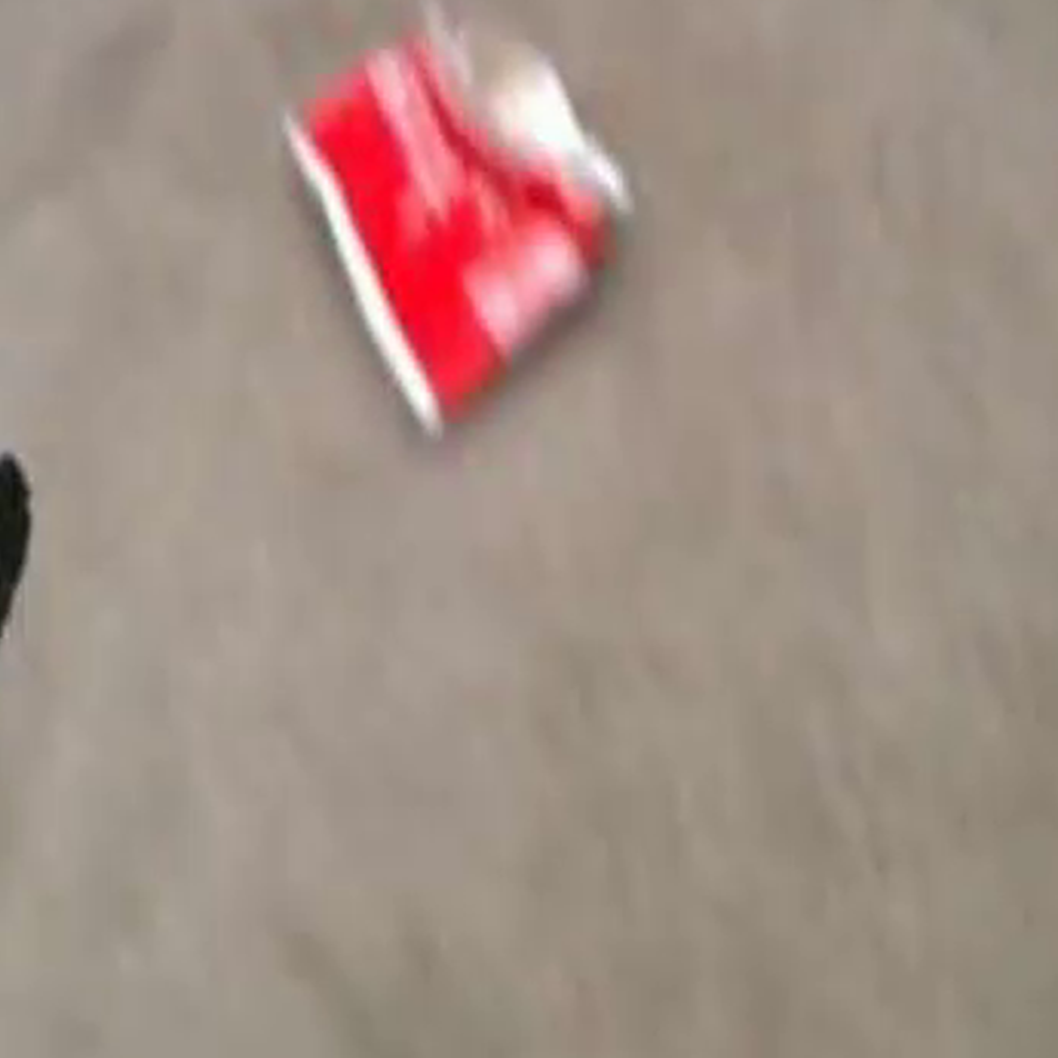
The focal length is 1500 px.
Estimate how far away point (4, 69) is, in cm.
73.5
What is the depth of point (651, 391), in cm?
50.5
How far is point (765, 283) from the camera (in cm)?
52.4
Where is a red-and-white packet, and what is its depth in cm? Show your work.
Location: (467, 188)
Edges: (348, 277), (582, 126)
Apparent size = sqrt((582 - 348)^2 + (277 - 126)^2) = 278 px
Physical size ≈ 10.2 cm
Depth = focal length * physical size / apparent size = 1500 * 10.2 / 278 = 55.0 cm
